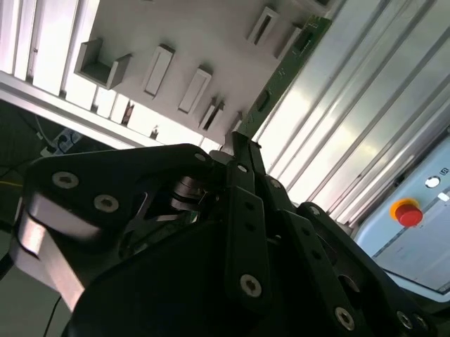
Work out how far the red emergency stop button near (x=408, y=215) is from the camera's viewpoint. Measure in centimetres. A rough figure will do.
Its depth is about 35 centimetres.
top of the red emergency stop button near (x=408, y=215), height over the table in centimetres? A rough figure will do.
It reaches 6 centimetres.
